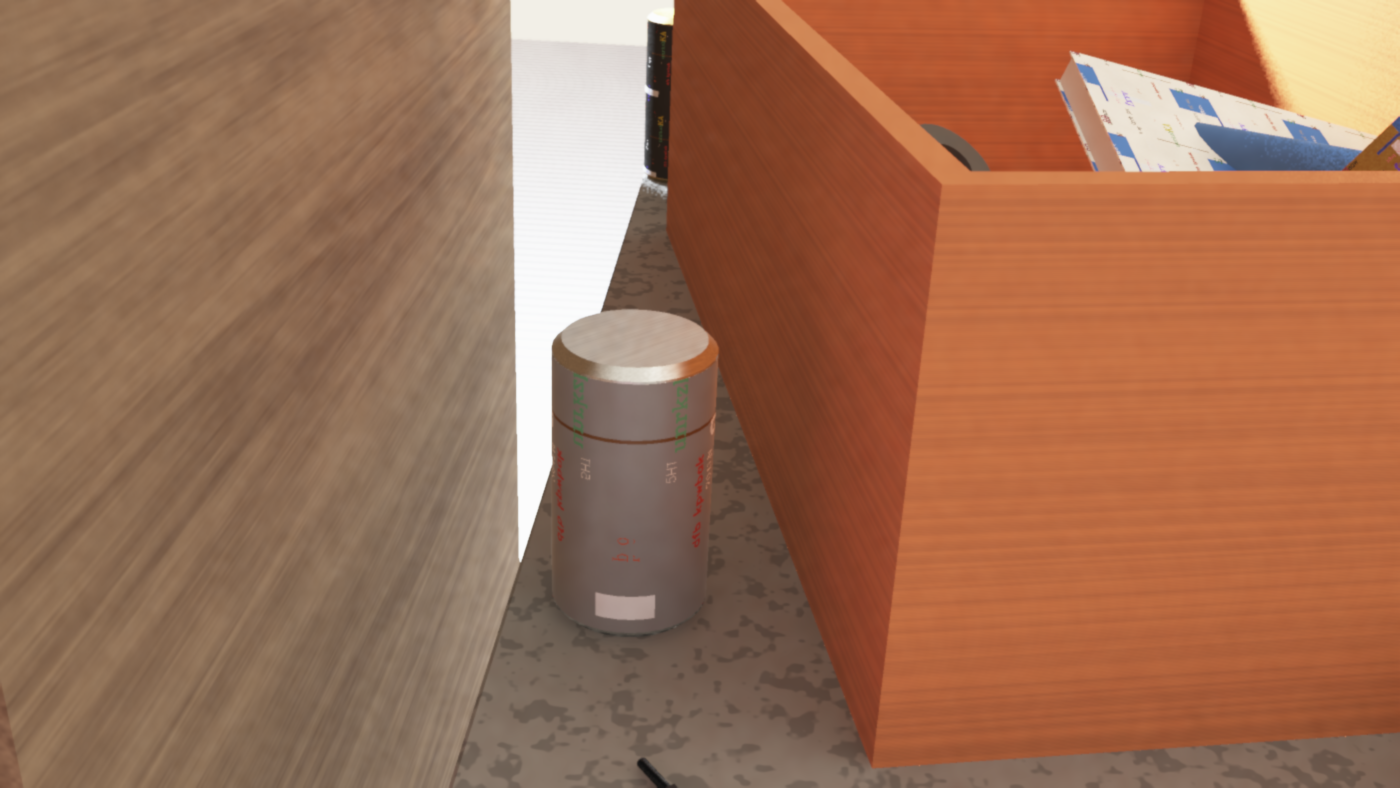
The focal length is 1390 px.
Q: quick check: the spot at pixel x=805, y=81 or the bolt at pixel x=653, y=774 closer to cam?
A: That's the bolt at pixel x=653, y=774.
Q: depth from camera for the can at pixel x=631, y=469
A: Somewhere near 0.536 metres.
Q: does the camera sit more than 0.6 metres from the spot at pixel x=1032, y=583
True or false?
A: false
